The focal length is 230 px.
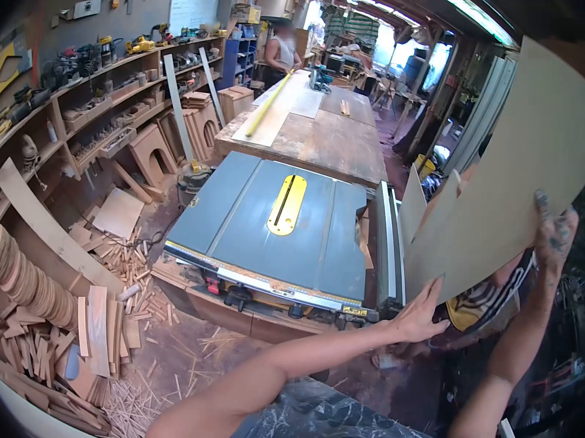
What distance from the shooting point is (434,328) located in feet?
1.06

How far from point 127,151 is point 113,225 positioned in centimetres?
66.3

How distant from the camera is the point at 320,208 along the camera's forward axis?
2.923ft

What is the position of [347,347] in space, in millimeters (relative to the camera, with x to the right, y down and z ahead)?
(97, 229, 347)

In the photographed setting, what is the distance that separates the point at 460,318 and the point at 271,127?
1.43 metres

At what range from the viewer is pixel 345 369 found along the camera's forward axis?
1.20m

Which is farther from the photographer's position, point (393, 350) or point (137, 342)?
point (393, 350)

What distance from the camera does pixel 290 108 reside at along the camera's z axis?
1565 millimetres

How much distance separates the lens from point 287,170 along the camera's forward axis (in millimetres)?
1004

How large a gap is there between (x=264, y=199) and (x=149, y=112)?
1.52 metres

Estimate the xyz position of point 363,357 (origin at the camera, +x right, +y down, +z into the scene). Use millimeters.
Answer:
(472, 935, 1255)

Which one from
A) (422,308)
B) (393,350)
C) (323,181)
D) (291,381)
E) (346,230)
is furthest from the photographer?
(393,350)

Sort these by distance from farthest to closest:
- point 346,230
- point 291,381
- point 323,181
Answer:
point 323,181 → point 346,230 → point 291,381

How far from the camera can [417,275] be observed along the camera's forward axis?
0.65 metres

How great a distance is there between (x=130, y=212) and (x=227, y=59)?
2.36 metres

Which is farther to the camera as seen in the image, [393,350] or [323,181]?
[393,350]

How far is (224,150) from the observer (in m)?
1.12

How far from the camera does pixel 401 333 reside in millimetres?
336

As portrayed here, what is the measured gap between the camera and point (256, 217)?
79.4 cm

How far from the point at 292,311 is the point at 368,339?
0.34 m

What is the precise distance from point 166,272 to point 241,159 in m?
0.63

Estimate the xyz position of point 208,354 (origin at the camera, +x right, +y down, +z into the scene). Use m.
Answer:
(-0.523, 0.853, 1.156)

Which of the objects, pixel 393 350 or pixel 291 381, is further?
pixel 393 350
